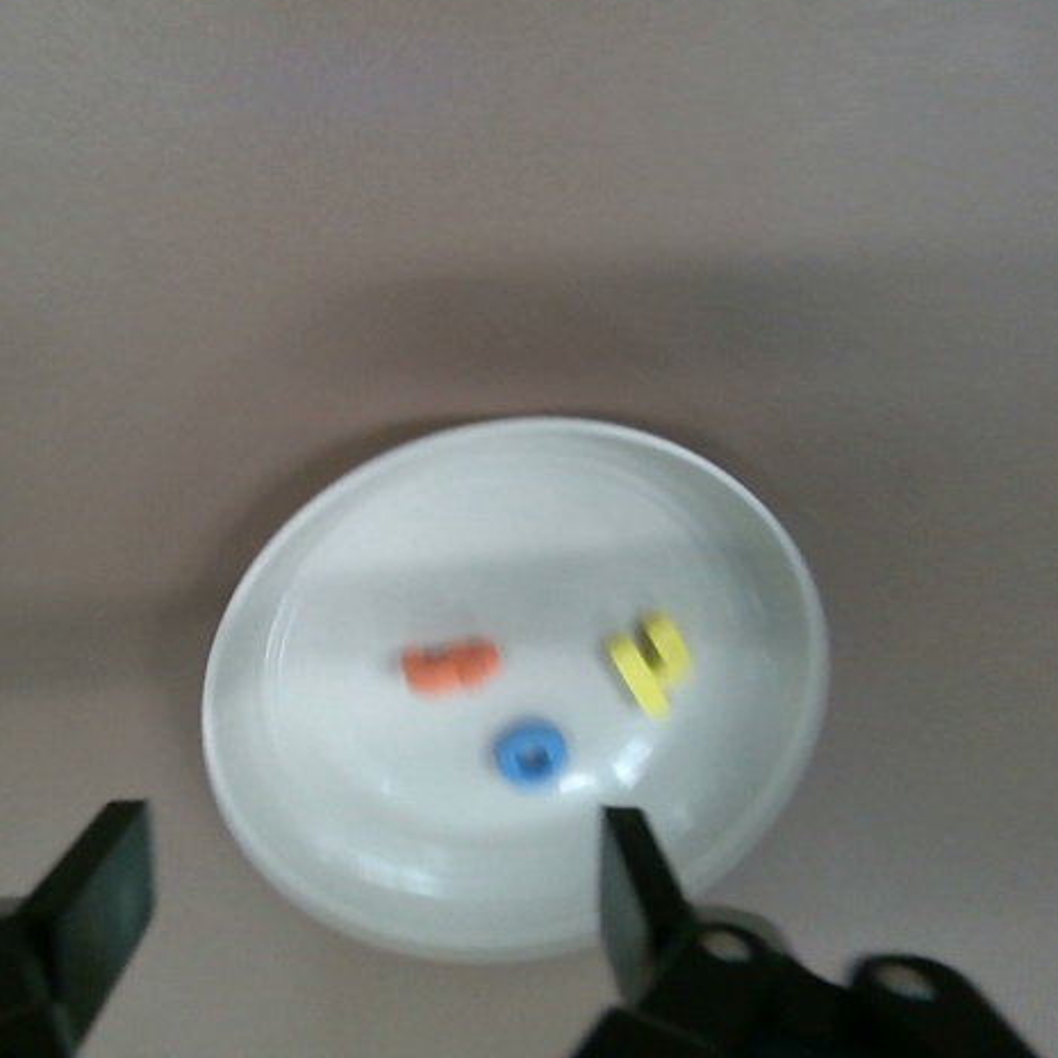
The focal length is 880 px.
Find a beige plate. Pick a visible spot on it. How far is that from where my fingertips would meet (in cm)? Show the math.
Where the fingertips would meet: pixel (382, 836), depth ≈ 16.4 cm
Beige plate: pixel (483, 513), depth ≈ 27.8 cm
Forward = object depth - fingertip depth = 27.8 - 16.4 = 11.4 cm
Right of the fingertips ≈ 2.4 cm
Down from the fingertips ≈ -6.1 cm
Total distance = sqrt(forward^2 + right^2 + down^2) = sqrt(11.4^2 + 2.4^2 + (-6.1)^2) = 13.2 cm
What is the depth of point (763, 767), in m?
0.306
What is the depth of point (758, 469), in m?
0.286
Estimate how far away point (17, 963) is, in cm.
10.5
